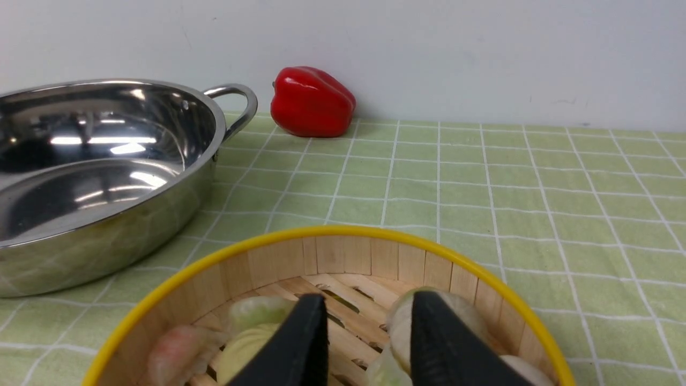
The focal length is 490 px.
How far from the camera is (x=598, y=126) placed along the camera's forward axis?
0.54 m

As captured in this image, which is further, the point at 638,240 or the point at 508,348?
the point at 638,240

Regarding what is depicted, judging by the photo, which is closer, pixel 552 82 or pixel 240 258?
pixel 240 258

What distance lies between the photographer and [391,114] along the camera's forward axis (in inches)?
22.81

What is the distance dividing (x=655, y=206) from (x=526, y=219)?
11.2 cm

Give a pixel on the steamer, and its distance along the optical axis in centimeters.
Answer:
(343, 255), 33.0 centimeters

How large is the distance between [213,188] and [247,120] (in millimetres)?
72

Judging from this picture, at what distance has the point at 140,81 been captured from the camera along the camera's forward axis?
458 mm

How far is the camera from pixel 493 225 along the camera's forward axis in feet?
1.30

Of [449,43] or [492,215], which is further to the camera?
[449,43]

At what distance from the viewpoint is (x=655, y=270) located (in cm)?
34.6

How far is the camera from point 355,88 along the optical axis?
569 mm

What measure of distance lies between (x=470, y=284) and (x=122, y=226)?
0.22 m

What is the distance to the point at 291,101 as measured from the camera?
20.15 inches

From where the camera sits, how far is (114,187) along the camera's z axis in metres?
0.45

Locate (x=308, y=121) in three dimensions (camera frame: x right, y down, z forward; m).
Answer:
(-0.048, -0.086, 0.525)

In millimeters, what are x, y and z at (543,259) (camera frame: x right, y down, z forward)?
(141, 43, 361)

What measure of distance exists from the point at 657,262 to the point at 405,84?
0.31 m
